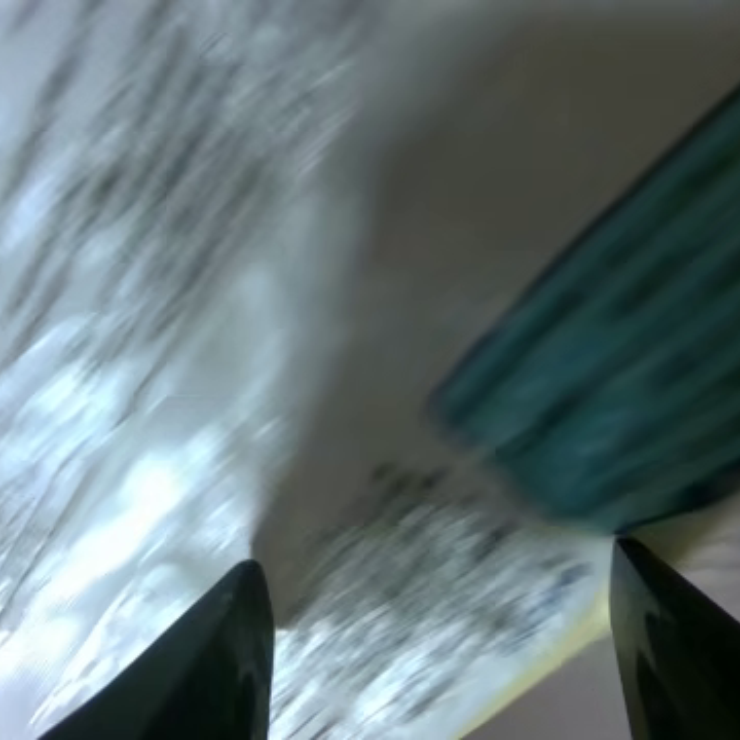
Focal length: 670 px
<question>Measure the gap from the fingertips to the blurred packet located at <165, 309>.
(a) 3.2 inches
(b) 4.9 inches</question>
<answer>a</answer>
